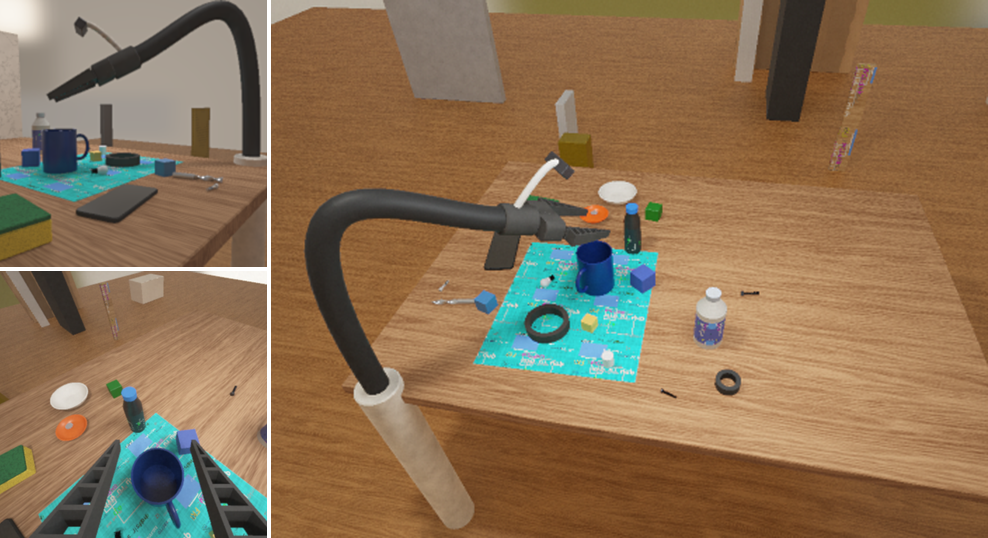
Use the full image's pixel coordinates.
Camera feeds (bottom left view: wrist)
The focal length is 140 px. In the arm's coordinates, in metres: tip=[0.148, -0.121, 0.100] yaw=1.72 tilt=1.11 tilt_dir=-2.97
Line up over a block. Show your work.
Block: pixel (185, 440)
Where the gripper would land if lowered vertically: (157, 475)
Gap right in the picture: about 0.064 m
Gap up in the picture: about 0.066 m
Picture right, in the arm's axes = (cos(yaw), sin(yaw)) = (cos(1.72), sin(1.72)) = (-0.149, 0.989)
Picture up, in the arm's axes = (-sin(yaw), cos(yaw)) = (-0.989, -0.149)
Move = gap right * picture right + gap up * picture up = 0.064 * (-0.149, 0.989) + 0.066 * (-0.989, -0.149) = (-0.075, 0.053) m
Target = tip + move = (0.148, -0.121) + (-0.075, 0.053) = (0.073, -0.068) m
Distance to move = sqrt((-0.075)^2 + 0.053^2) = 0.092 m
Lined up to begin with (within 0.02 m)? 0.092 >= 0.02, so no
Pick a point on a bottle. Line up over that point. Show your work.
Bottle: pixel (133, 410)
Where the gripper would land if lowered vertically: (157, 475)
Gap right in the picture: about -0.051 m
Gap up in the picture: about 0.112 m
Picture right, in the arm's axes = (cos(yaw), sin(yaw)) = (cos(1.72), sin(1.72)) = (-0.149, 0.989)
Picture up, in the arm's axes = (-sin(yaw), cos(yaw)) = (-0.989, -0.149)
Move = gap right * picture right + gap up * picture up = -0.051 * (-0.149, 0.989) + 0.112 * (-0.989, -0.149) = (-0.103, -0.067) m
Target = tip + move = (0.148, -0.121) + (-0.103, -0.067) = (0.045, -0.188) m
Distance to move = sqrt((-0.103)^2 + (-0.067)^2) = 0.123 m
Lined up to begin with (within 0.02 m)? 0.123 >= 0.02, so no
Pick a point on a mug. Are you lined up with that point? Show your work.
Mug: pixel (158, 479)
Where the gripper would land if lowered vertically: (157, 475)
Gap right in the picture: about 0.002 m
Gap up in the picture: about -0.008 m
Picture right, in the arm's axes = (cos(yaw), sin(yaw)) = (cos(1.72), sin(1.72)) = (-0.149, 0.989)
Picture up, in the arm's axes = (-sin(yaw), cos(yaw)) = (-0.989, -0.149)
Move = gap right * picture right + gap up * picture up = 0.002 * (-0.149, 0.989) + (-0.008) * (-0.989, -0.149) = (0.008, 0.003) m
Target = tip + move = (0.148, -0.121) + (0.008, 0.003) = (0.156, -0.118) m
Distance to move = sqrt(0.008^2 + 0.003^2) = 0.009 m
Lined up (within 0.02 m)? 0.009 < 0.02, so yes
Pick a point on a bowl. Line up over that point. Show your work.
Bowl: pixel (72, 431)
Where the gripper would land if lowered vertically: (157, 475)
Gap right in the picture: about -0.238 m
Gap up in the picture: about 0.114 m
Picture right, in the arm's axes = (cos(yaw), sin(yaw)) = (cos(1.72), sin(1.72)) = (-0.149, 0.989)
Picture up, in the arm's axes = (-sin(yaw), cos(yaw)) = (-0.989, -0.149)
Move = gap right * picture right + gap up * picture up = -0.238 * (-0.149, 0.989) + 0.114 * (-0.989, -0.149) = (-0.077, -0.252) m
Target = tip + move = (0.148, -0.121) + (-0.077, -0.252) = (0.071, -0.373) m
Distance to move = sqrt((-0.077)^2 + (-0.252)^2) = 0.264 m
Lined up to begin with (within 0.02 m)? 0.264 >= 0.02, so no
